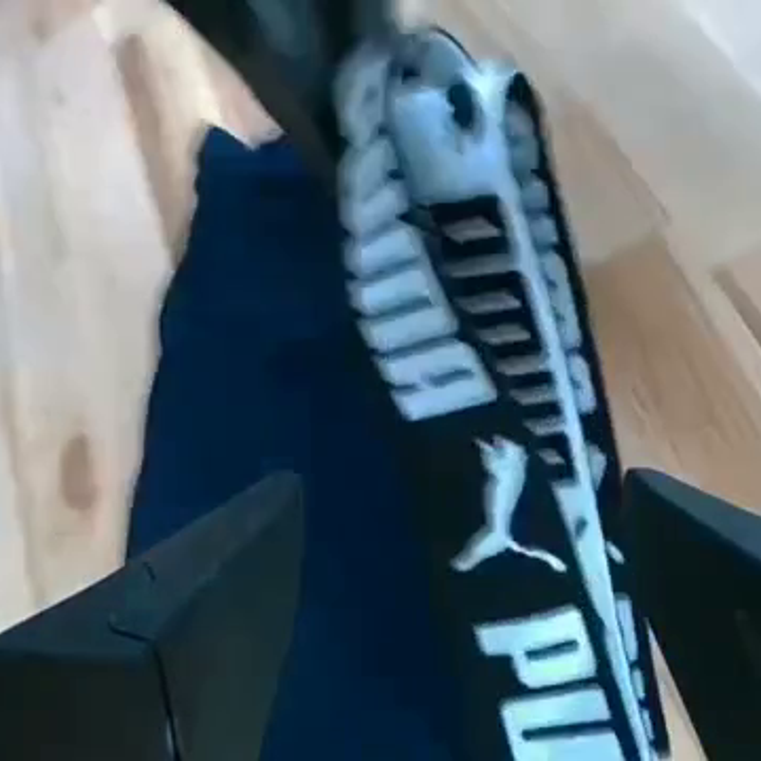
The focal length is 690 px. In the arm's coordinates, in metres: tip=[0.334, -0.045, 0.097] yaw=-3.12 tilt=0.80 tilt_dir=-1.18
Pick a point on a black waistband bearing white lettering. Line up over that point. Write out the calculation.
Black waistband bearing white lettering: pixel (512, 402)
Going straight down, the gripper lands at: (520, 536)
Gap right in the image ≈ 0.004 m
Gap up in the image ≈ 0.025 m
Image right, in the arm's axes = (cos(yaw), sin(yaw)) = (cos(-3.12), sin(-3.12)) = (-1.000, -0.022)
Image up, in the arm's axes = (-sin(yaw), cos(yaw)) = (0.022, -1.000)
Move = gap right * image right + gap up * image up = 0.004 * (-1.000, -0.022) + 0.025 * (0.022, -1.000) = (-0.003, -0.025) m
New position = tip + move = (0.334, -0.045) + (-0.003, -0.025) = (0.331, -0.070) m
Distance to move = sqrt((-0.003)^2 + (-0.025)^2) = 0.025 m
Already lined up (within 0.02 m)? 0.025 >= 0.02, so no
